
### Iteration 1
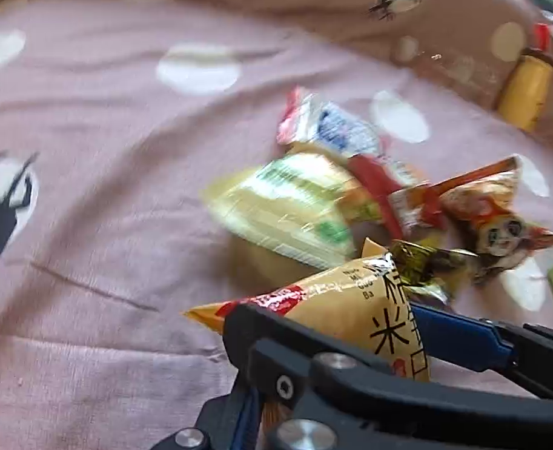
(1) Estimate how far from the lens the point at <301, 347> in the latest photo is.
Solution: around 3.2 inches
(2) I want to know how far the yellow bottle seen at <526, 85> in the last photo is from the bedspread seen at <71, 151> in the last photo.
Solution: around 23.6 inches

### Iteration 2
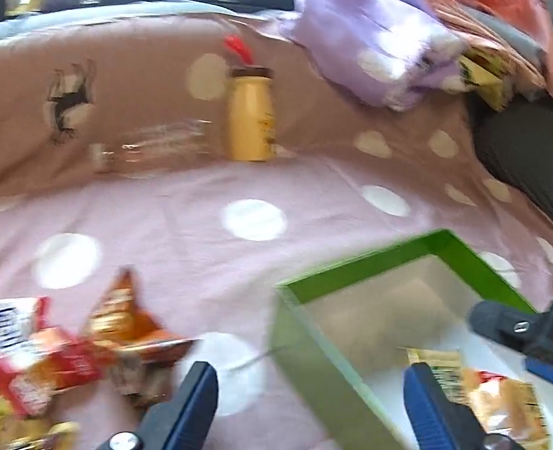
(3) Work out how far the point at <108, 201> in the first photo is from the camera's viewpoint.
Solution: around 7.7 inches
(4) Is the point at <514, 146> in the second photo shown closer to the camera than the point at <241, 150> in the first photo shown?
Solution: no
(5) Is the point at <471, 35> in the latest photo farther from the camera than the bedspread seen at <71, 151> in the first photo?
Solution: yes
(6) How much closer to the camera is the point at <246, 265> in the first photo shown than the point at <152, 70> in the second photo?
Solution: 10.4 inches
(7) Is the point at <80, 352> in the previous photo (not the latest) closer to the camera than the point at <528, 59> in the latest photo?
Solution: yes
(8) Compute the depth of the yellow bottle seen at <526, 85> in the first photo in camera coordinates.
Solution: around 18.1 inches
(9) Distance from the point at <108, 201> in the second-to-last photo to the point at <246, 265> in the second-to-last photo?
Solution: around 3.4 inches
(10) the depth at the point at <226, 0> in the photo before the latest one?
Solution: around 16.5 inches
